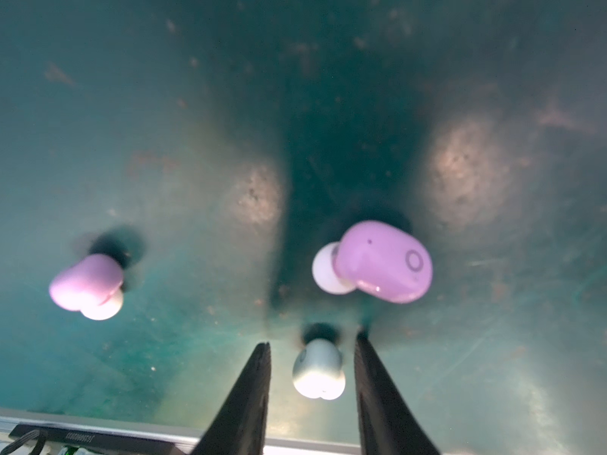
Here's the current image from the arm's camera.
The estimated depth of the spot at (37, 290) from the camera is 4.3 inches.
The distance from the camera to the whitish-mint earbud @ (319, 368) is 3.5 inches.
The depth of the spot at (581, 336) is 3.1 inches.
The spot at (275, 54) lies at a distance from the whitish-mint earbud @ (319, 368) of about 3.4 inches.
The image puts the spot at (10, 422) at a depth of 10.7 inches.
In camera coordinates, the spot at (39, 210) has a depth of 3.2 inches.
